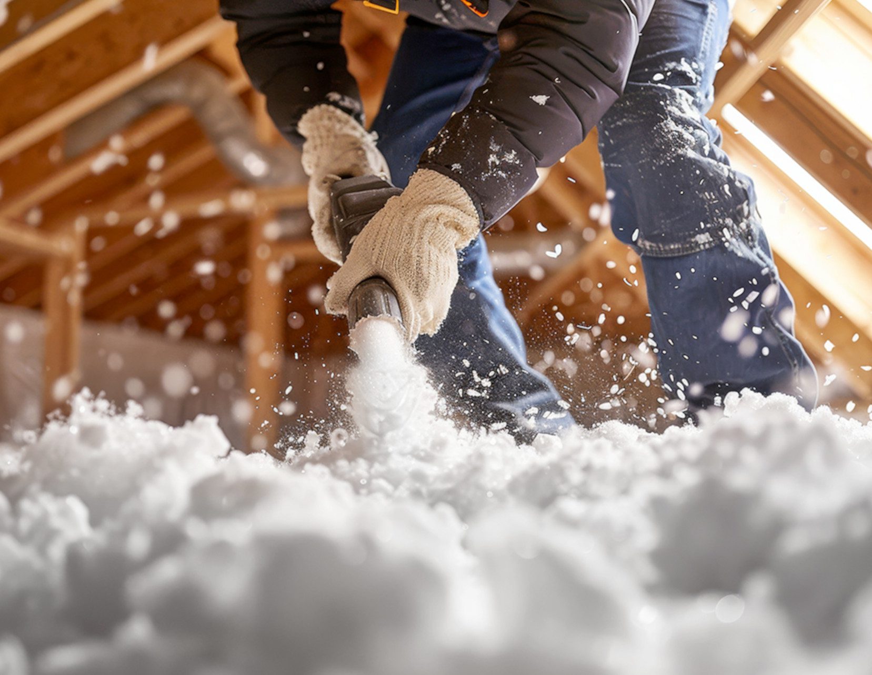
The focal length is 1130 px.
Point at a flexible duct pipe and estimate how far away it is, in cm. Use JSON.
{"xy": [206, 112], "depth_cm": 324.2}
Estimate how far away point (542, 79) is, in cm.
124.8
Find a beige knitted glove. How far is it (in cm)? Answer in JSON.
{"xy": [411, 251], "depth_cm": 127.1}
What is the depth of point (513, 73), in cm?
125.3
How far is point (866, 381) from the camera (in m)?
2.737
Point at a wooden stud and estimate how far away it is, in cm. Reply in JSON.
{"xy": [263, 338], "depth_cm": 344.6}
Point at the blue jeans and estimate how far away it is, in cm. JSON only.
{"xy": [477, 298], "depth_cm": 160.2}
